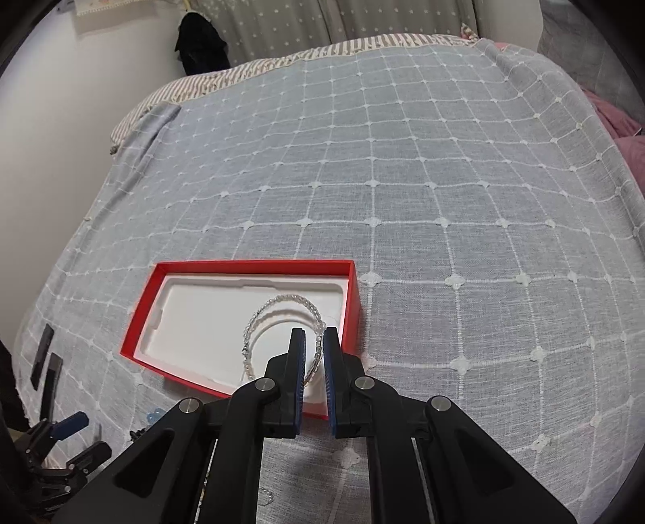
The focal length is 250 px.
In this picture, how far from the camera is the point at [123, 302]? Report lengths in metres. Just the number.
0.27
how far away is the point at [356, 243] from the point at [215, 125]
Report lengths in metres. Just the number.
0.64
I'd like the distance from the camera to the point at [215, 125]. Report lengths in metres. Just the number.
0.60
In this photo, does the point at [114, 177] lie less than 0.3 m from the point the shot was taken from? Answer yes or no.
No
